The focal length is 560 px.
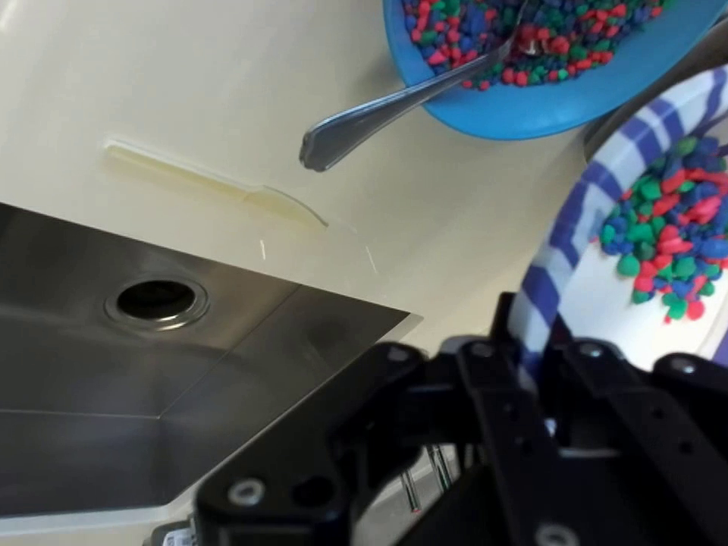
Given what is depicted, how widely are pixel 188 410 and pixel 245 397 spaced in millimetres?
123

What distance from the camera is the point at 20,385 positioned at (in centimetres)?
77.8

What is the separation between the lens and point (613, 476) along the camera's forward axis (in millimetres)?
87

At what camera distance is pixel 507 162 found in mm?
411

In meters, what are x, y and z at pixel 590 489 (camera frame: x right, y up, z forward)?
(0.032, -0.031, 0.076)

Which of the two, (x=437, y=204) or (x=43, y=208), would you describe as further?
(x=437, y=204)

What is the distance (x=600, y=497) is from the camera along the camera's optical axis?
0.08m

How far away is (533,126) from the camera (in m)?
0.30

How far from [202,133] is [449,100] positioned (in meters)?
0.14

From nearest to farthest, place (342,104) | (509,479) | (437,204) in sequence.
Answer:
1. (509,479)
2. (342,104)
3. (437,204)

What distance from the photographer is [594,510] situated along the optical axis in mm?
71

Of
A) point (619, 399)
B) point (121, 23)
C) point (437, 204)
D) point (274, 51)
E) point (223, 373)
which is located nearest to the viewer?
point (619, 399)

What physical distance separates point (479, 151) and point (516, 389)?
31.3cm

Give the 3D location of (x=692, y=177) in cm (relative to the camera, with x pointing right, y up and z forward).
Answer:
(10.5, 3.1, 17.0)

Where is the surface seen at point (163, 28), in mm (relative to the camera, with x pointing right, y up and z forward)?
(-92, 113, 267)

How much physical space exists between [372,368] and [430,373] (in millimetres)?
12

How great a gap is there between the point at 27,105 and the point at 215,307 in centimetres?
49.9

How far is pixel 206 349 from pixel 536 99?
2.168 feet

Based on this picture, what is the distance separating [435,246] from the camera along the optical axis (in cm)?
47.7

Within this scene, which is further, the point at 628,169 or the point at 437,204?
the point at 437,204

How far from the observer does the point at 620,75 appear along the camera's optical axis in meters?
0.30

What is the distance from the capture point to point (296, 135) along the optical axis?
13.24 inches
